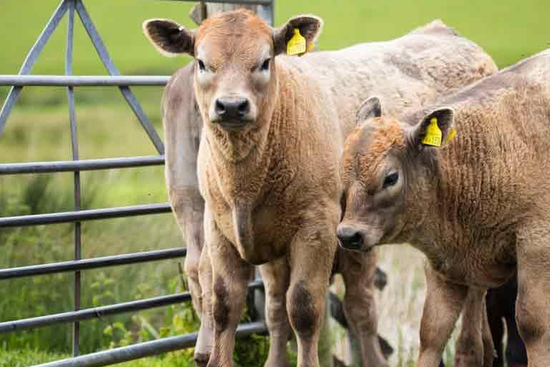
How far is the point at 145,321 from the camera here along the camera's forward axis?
61.5ft

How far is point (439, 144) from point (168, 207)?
425 cm

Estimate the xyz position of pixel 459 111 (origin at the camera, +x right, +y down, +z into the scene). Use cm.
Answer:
(110, -43, 1170)

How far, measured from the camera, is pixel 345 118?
538 inches

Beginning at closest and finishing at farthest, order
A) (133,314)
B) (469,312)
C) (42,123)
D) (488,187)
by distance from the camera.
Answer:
(488,187) < (469,312) < (133,314) < (42,123)

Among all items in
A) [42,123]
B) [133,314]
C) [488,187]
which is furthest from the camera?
[42,123]

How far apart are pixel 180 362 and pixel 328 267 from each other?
13.9ft

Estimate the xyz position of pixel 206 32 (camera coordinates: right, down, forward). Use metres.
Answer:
(-0.40, -0.89, 11.58)

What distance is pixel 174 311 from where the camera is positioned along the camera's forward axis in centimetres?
1905

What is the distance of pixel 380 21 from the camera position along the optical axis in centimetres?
5113

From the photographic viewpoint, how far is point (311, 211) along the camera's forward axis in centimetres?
1199

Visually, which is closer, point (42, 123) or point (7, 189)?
point (7, 189)

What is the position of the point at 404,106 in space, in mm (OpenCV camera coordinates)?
(967, -572, 14596)

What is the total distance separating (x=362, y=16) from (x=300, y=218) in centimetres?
3951

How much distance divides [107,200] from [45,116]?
22349mm

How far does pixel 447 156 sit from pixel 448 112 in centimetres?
75

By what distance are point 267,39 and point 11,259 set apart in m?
8.69

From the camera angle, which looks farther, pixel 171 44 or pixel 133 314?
pixel 133 314

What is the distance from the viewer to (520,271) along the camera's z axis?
11.2m

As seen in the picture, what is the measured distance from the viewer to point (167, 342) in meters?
14.1

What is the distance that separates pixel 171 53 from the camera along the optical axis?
40.0ft

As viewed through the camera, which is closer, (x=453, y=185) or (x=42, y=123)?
(x=453, y=185)

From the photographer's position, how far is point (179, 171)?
13806 millimetres
